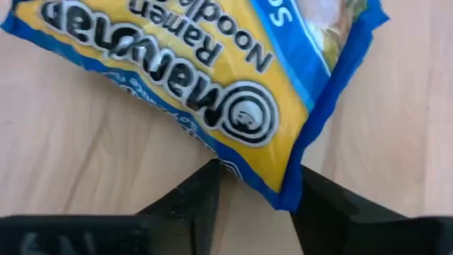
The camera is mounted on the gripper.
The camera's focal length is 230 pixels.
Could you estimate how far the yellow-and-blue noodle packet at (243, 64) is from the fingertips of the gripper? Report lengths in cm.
Around 5.3 centimetres to the yellow-and-blue noodle packet at (243, 64).
